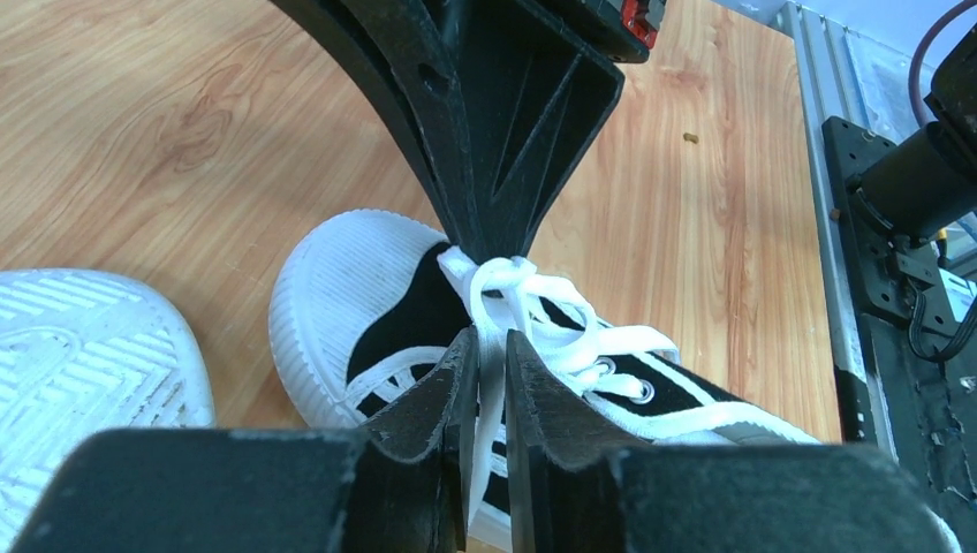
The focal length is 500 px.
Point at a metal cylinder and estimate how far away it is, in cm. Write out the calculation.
Position in the image: (921, 181)
Edges: (894, 150), (949, 222)
Span in pixels = √((949 - 894)² + (222 - 150)²) = 91 px
True span ≈ 6.0 cm
Depth = focal length · true span / span in pixels = 500 · 6.0 / 91 = 33.0 cm
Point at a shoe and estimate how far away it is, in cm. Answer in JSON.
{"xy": [103, 369], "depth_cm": 14.3}
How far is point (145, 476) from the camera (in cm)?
3.2
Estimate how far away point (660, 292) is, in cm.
27.7
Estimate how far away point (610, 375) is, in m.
0.163
